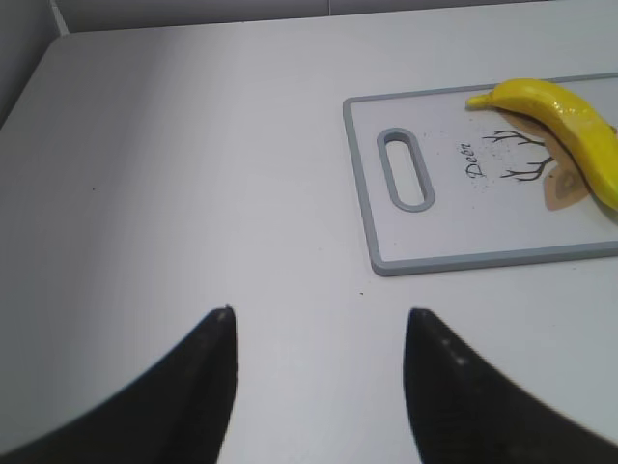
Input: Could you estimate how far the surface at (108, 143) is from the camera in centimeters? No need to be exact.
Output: approximately 51 cm
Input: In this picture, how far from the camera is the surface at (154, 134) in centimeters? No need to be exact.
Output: approximately 51 cm
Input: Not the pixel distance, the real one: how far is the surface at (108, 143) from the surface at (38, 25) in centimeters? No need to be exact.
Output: approximately 27 cm
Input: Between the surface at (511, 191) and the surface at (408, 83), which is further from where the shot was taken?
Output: the surface at (408, 83)
